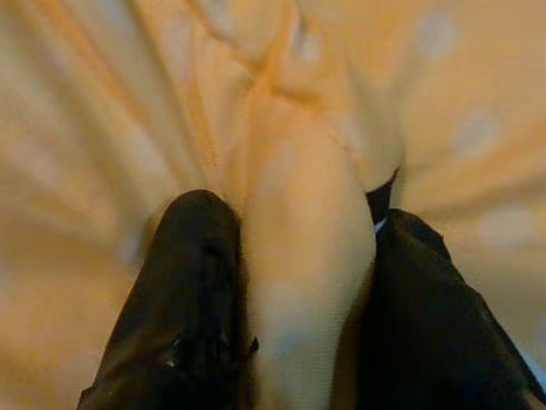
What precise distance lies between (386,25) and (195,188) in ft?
0.166

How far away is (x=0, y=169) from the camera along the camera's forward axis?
0.079m

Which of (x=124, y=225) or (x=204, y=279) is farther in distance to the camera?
(x=124, y=225)

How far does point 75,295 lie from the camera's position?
0.280ft

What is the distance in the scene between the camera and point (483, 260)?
96mm

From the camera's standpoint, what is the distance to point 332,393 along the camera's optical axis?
0.234 ft

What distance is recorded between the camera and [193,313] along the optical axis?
0.203 ft

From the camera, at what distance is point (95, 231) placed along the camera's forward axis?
0.086 meters

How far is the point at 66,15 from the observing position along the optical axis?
8.3cm

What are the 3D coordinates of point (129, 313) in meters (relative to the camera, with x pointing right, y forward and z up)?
(-0.020, 0.065, -0.015)

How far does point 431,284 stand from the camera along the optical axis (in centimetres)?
6.9

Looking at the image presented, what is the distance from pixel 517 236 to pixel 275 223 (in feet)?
0.169

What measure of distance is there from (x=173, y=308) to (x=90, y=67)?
50mm

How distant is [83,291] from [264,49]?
2.20 inches

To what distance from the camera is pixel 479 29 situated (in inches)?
3.77

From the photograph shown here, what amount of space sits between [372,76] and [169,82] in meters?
0.040

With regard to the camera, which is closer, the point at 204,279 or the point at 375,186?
the point at 204,279

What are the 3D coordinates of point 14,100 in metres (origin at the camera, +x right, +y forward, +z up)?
(-0.045, 0.080, 0.018)

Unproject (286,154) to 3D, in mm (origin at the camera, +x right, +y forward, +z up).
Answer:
(2, 81, 9)

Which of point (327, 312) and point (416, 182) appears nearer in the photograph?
point (327, 312)

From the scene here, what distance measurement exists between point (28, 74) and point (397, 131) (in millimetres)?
69
